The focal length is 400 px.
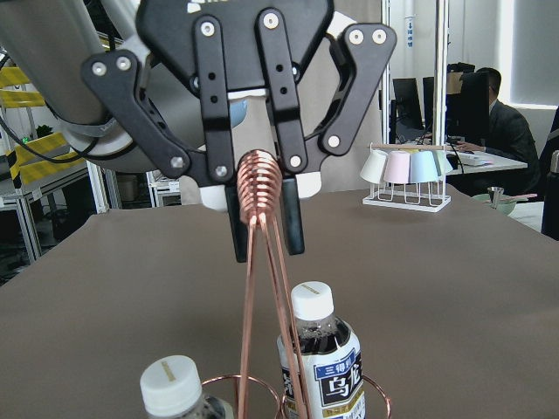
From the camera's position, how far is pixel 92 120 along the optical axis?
41.8cm

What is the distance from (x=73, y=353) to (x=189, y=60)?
0.600 m

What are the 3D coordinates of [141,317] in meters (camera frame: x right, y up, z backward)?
(-0.243, -0.190, -0.703)

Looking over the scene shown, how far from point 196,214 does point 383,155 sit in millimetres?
603

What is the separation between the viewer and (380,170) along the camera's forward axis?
1.182 meters

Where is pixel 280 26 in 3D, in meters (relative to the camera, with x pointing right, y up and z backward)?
(0.000, 0.071, -0.157)

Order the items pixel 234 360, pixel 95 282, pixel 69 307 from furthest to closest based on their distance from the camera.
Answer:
pixel 95 282, pixel 69 307, pixel 234 360

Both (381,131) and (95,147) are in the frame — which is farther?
(381,131)

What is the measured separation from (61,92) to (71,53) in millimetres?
45

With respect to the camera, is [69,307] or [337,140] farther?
[69,307]

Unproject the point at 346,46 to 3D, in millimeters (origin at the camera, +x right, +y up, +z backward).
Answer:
(27, 66, -166)

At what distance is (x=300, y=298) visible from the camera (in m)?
0.289

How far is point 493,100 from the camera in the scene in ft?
8.384

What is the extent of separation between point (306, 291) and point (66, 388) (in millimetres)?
428

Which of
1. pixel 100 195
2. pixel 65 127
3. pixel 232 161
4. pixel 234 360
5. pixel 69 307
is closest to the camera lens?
pixel 232 161

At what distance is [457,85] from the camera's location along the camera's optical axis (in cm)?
208.0

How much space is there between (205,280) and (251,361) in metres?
0.290

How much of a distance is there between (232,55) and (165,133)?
42mm

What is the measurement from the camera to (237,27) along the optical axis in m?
0.159

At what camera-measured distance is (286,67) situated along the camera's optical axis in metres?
0.160

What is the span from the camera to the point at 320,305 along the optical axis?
287 mm

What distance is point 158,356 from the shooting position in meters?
0.591

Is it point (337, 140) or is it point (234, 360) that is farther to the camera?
point (234, 360)
